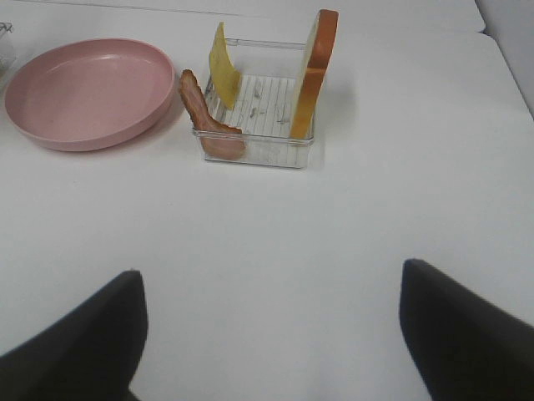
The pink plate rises 3.0 cm from the table.
